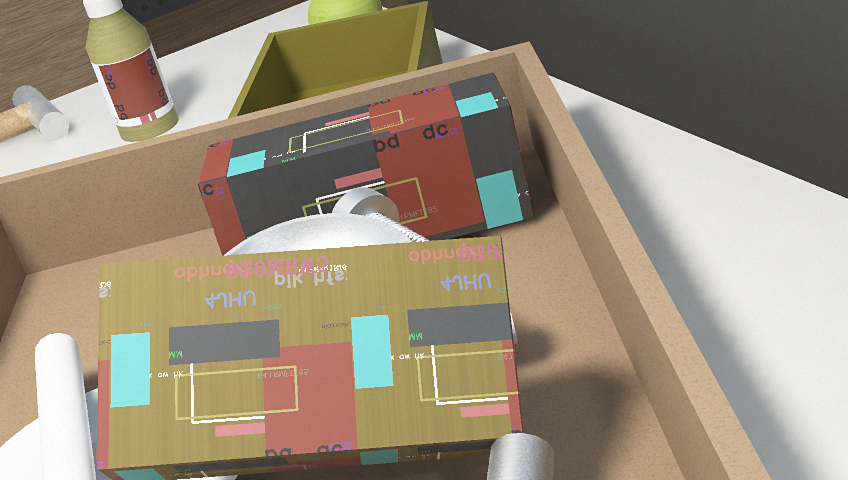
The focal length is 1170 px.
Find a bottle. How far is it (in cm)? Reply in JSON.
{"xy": [128, 72], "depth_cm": 99.4}
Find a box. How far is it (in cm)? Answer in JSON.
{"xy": [304, 359], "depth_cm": 49.6}
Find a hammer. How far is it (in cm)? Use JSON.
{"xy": [32, 116], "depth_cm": 108.3}
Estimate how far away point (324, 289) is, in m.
0.507
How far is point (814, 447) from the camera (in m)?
0.519
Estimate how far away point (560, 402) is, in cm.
58.1
